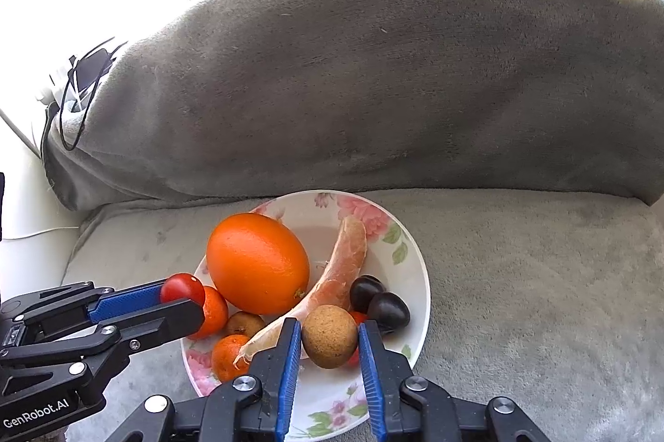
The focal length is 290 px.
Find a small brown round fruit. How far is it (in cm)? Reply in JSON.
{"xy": [329, 343], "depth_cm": 11.5}
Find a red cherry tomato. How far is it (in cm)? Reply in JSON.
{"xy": [181, 287], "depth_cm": 13.7}
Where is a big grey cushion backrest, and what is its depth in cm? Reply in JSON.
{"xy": [396, 87], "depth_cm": 15.6}
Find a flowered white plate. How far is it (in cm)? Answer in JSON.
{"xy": [414, 258], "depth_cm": 17.2}
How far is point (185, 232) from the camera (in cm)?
30.3
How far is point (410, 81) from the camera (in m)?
0.149
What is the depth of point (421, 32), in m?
0.117
